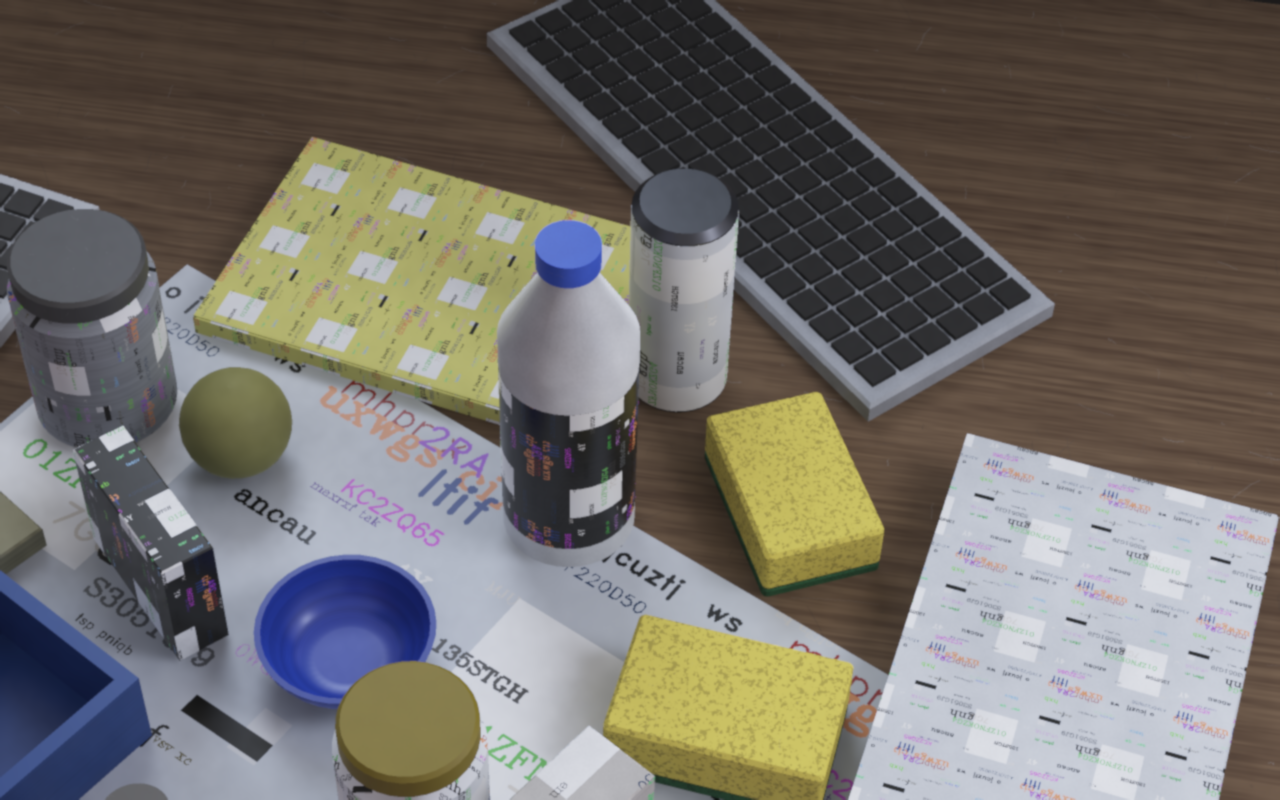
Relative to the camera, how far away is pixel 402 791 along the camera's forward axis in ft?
3.459

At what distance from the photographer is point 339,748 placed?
3.491 feet

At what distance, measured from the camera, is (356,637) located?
3.979ft

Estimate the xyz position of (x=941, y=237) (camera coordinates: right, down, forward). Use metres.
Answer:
(0.166, -0.090, 1.380)

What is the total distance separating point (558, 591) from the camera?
1.238 meters

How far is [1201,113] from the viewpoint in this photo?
1475 mm

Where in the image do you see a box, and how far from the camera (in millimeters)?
[152,542], 1163 millimeters

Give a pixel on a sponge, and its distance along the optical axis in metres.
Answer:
(793, 494), 1.240 metres

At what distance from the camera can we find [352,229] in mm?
1378

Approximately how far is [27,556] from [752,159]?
1.515ft

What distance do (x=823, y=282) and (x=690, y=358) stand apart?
0.114m

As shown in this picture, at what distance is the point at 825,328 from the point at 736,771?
0.289m

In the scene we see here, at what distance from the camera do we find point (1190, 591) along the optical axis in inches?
47.40

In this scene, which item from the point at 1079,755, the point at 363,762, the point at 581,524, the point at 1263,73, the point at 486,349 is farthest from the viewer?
the point at 1263,73

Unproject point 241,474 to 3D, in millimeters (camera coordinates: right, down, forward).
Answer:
(-200, 37, 1256)

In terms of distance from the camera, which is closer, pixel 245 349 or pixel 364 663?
pixel 364 663

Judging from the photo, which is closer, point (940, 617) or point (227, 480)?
point (940, 617)

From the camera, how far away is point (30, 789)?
3.666ft

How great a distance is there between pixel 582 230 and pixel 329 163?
328 mm
